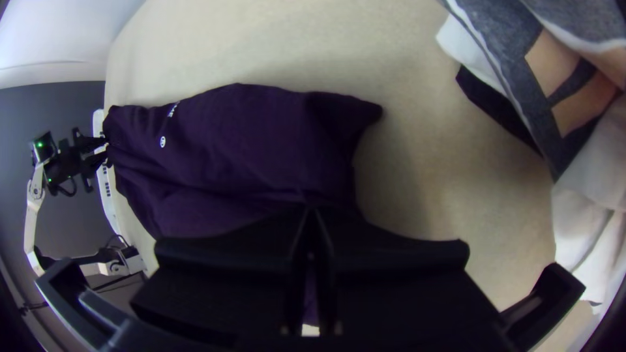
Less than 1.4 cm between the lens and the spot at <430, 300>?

no

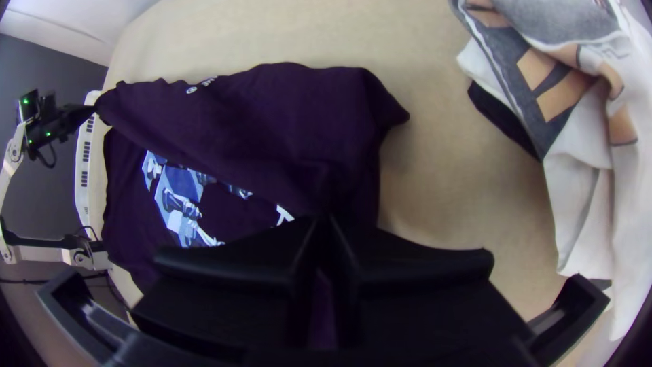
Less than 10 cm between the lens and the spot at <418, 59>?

no

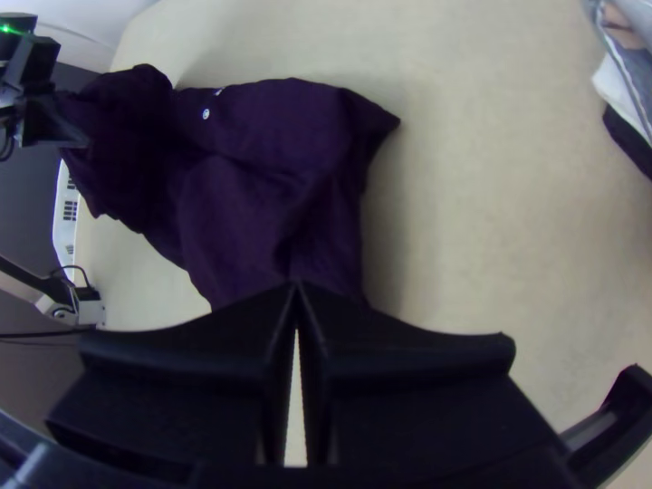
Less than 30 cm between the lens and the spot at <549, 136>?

yes

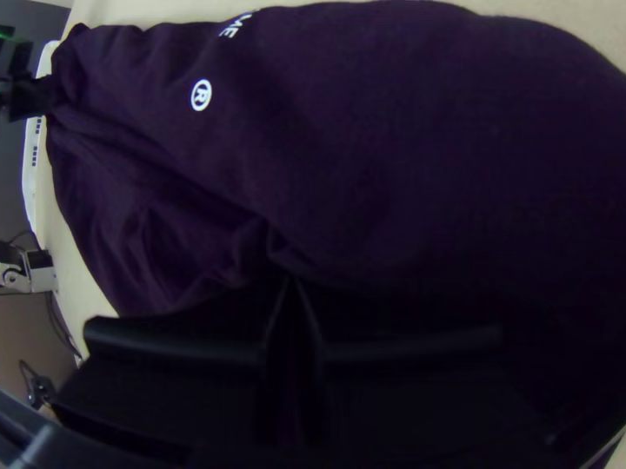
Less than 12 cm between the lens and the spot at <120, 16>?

no

